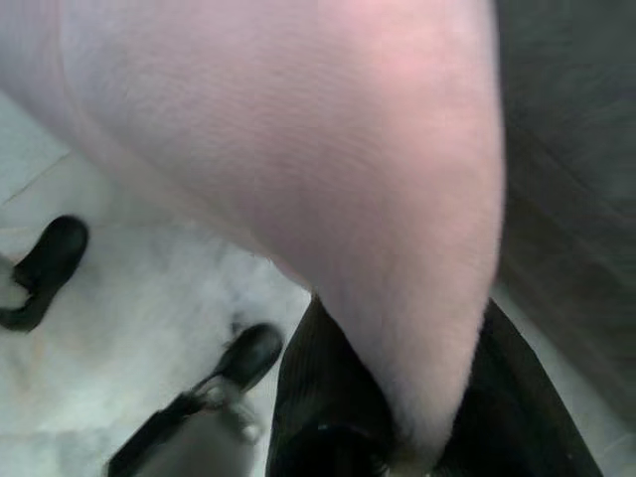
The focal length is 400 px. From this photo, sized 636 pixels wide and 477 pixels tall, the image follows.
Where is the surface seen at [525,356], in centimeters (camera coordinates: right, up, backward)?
(3.2, -2.0, -6.1)

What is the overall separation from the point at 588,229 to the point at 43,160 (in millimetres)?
770

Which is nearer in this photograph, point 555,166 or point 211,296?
point 555,166

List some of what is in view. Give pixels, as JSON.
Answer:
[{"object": "pillow", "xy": [299, 130]}]

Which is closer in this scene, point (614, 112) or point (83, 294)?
point (614, 112)

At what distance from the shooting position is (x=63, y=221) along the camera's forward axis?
2.084ft

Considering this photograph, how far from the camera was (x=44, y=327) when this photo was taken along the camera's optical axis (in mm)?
609

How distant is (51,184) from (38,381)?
1.010 ft

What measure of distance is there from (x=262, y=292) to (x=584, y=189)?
0.461 m

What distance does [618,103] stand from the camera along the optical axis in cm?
29.1

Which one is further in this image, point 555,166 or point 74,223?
point 74,223

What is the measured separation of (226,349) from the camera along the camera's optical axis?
1.996ft

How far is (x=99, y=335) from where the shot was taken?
615 millimetres

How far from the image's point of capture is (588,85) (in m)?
0.293

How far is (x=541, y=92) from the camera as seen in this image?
30.8 centimetres

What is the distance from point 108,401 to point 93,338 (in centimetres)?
9.9

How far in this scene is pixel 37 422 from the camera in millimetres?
598

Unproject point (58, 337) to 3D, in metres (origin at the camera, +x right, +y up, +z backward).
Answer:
(-0.393, -0.168, -0.609)
